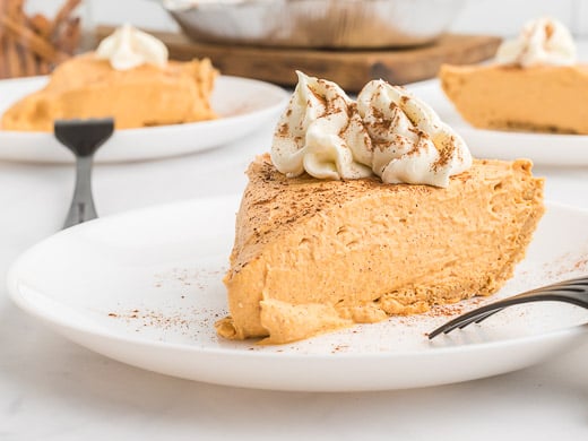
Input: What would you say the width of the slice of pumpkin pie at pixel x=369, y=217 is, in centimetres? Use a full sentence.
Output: The breadth of the slice of pumpkin pie at pixel x=369, y=217 is about 7.9 cm.
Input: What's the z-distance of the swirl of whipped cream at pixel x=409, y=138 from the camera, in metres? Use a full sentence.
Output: In this image, the depth of the swirl of whipped cream at pixel x=409, y=138 is roughly 0.528 m.
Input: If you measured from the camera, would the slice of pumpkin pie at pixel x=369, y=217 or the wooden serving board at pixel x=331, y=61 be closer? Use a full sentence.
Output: Checking the slice of pumpkin pie at pixel x=369, y=217 against the wooden serving board at pixel x=331, y=61, the one with less depth is the slice of pumpkin pie.
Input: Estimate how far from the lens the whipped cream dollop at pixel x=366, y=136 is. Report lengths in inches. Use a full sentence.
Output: In camera coordinates, the whipped cream dollop at pixel x=366, y=136 has a depth of 20.8 in.
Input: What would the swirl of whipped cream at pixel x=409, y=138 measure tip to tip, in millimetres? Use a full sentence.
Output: The span of the swirl of whipped cream at pixel x=409, y=138 along its longest direction is 41 mm.
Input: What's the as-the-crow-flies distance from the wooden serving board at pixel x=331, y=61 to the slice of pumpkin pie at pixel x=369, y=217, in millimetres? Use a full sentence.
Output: As the crow flies, the wooden serving board at pixel x=331, y=61 to the slice of pumpkin pie at pixel x=369, y=217 is 399 mm.
